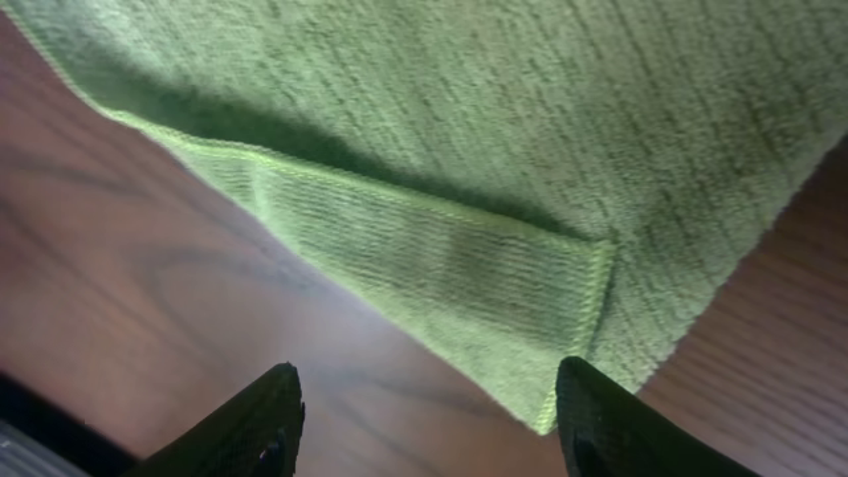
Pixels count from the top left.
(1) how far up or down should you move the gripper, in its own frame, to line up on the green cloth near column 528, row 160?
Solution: 0.041 m up
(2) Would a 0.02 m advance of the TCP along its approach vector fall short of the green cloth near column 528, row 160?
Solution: yes
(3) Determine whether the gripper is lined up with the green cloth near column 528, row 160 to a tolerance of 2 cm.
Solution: no
